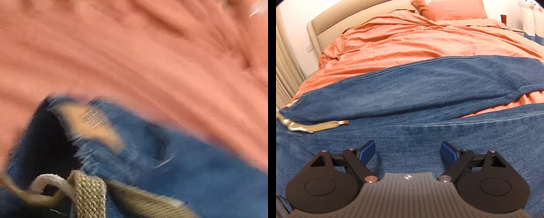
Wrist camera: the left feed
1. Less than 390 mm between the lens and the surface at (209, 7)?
No
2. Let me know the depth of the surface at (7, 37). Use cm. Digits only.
43.2
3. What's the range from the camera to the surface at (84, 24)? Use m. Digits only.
0.636
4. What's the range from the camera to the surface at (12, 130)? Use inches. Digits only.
12.2
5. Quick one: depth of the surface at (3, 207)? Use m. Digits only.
0.217
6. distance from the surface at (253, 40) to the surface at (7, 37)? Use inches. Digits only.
40.0
